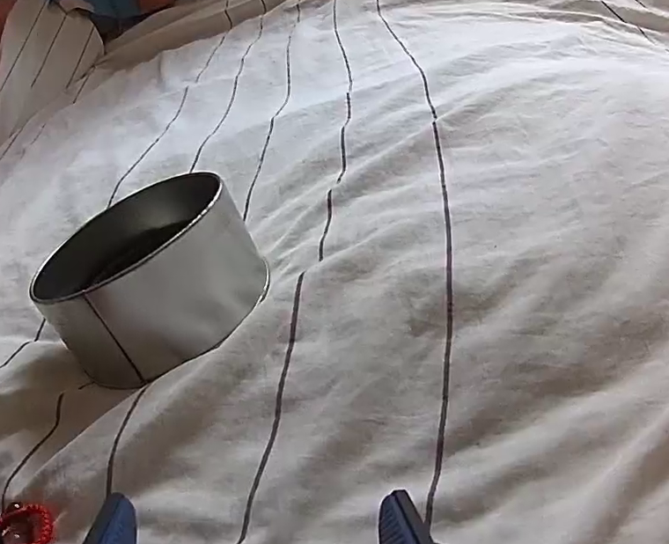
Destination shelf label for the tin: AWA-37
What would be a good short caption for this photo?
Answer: Silver tin on striped bedding
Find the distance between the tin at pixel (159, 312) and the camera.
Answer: ~19.4cm
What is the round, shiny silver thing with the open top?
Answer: It is an empty-looking metal tin, lying tilted on the fabric.
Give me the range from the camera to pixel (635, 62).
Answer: ~35.3cm
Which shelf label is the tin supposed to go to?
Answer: AWA-37
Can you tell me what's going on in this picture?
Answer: An open metal tin sits tilted on a rumpled, pale striped cloth, with two blue gripper tips at the bottom edge and a bit of something red and beaded in the corner.
